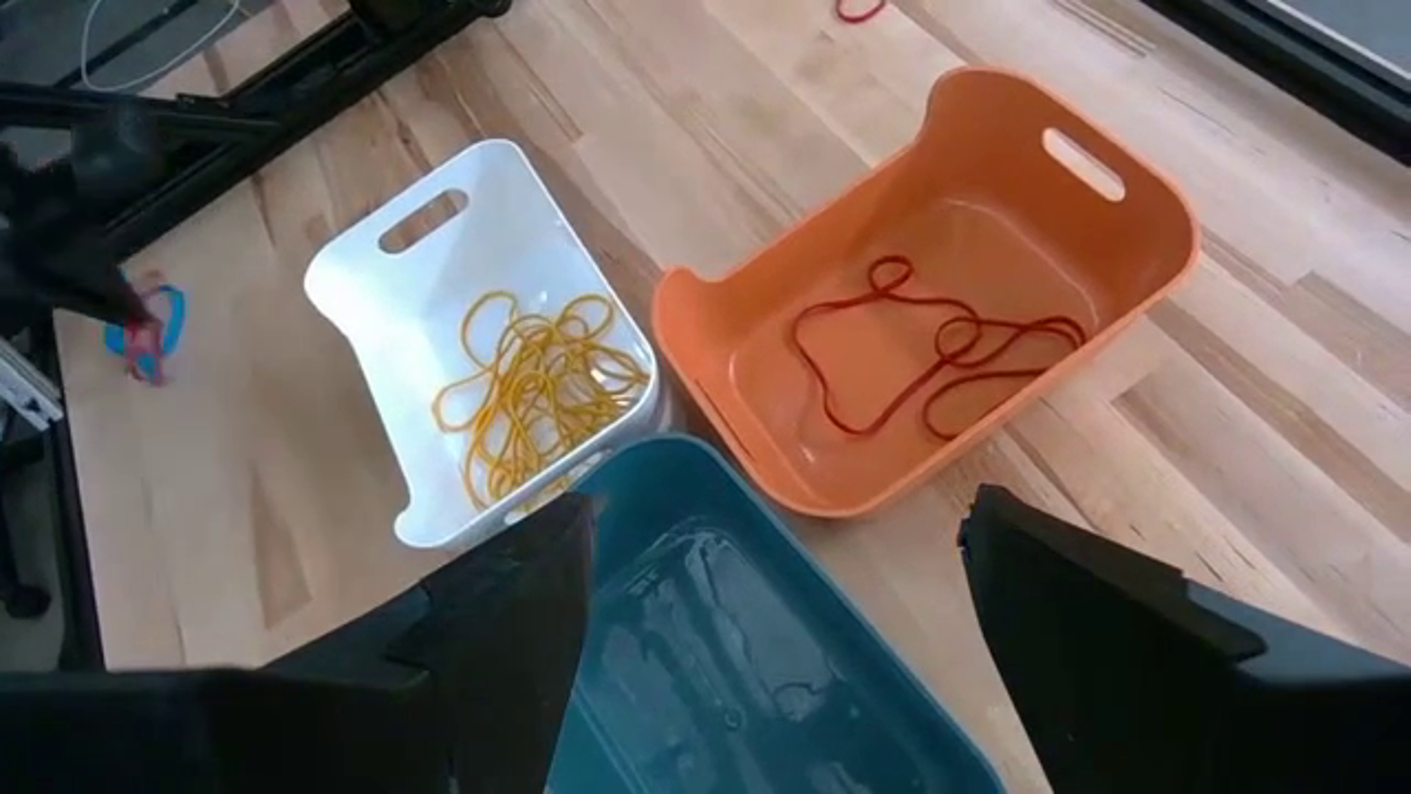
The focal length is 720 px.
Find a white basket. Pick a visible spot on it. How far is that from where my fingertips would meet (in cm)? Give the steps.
Where the fingertips would meet: pixel (790, 520), depth ≈ 10.9 cm
White basket: pixel (422, 290), depth ≈ 43.5 cm
Forward = object depth - fingertip depth = 43.5 - 10.9 = 32.6 cm
Right of the fingertips ≈ -19.2 cm
Down from the fingertips ≈ -8.4 cm
Distance = sqrt(forward^2 + right^2 + down^2) = sqrt(32.6^2 + (-19.2)^2 + (-8.4)^2) = 38.8 cm
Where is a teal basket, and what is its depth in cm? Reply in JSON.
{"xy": [728, 642], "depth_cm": 33.6}
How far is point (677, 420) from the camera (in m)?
0.35
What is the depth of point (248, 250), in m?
0.53
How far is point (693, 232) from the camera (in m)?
0.43
